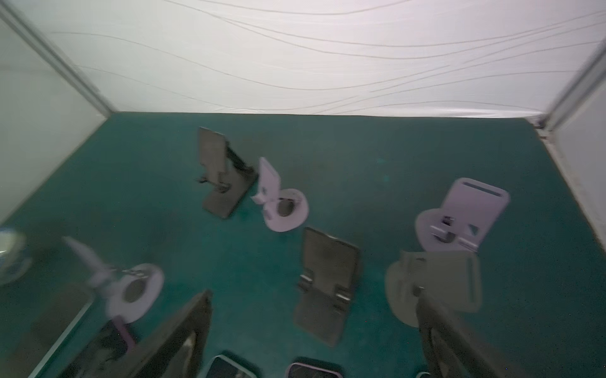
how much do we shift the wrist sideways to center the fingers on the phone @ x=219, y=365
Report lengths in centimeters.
Should be 12.0 cm left.
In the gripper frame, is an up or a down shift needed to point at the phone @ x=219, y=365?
Move the gripper down.
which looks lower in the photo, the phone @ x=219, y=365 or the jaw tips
The phone @ x=219, y=365 is lower in the photo.
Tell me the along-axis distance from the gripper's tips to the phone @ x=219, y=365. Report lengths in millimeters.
Estimated 85 mm.
